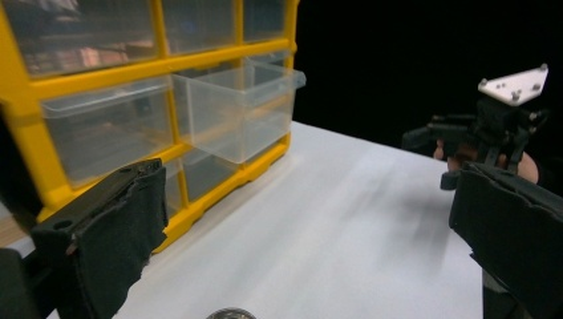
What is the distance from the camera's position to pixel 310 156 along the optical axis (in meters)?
0.58

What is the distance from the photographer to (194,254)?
35.1 centimetres

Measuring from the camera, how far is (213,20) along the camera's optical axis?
1.099ft

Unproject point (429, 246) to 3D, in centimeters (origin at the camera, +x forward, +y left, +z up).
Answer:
(38.1, -19.6, -11.5)

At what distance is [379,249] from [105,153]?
0.33 metres

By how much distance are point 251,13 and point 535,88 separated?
0.35 meters

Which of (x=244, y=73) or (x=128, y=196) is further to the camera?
(x=244, y=73)

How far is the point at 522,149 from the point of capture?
0.33m

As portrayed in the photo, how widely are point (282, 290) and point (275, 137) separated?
176mm

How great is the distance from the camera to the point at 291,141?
63.1cm

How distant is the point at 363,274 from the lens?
338mm

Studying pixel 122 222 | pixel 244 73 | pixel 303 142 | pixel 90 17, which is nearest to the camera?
pixel 122 222

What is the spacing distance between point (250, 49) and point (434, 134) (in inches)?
10.94

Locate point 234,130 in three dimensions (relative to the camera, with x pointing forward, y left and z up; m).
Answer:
(0.292, 0.048, 0.029)

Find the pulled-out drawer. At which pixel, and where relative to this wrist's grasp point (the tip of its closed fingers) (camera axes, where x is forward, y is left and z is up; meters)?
[238, 110], offset (0.163, 0.051, 0.054)

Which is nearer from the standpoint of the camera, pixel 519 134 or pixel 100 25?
pixel 100 25

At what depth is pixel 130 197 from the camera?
0.238 feet

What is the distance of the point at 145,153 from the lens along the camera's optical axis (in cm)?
30.4
